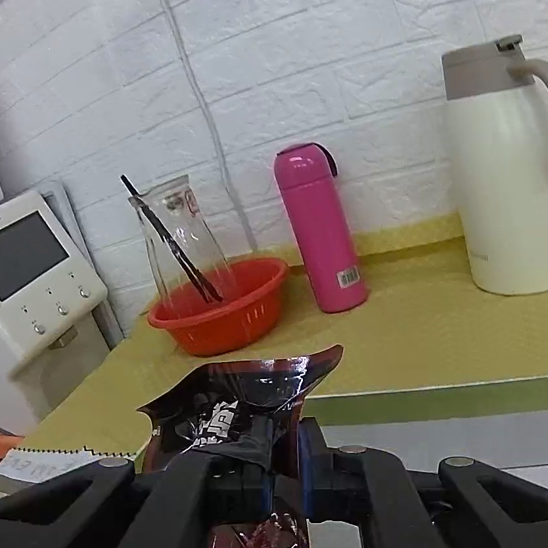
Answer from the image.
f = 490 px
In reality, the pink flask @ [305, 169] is 6.1 centimeters wide.
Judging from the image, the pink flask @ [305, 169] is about 20.1 centimeters long.
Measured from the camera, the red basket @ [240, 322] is 55.5 centimeters away.
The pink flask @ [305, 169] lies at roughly 53.1 centimeters from the camera.
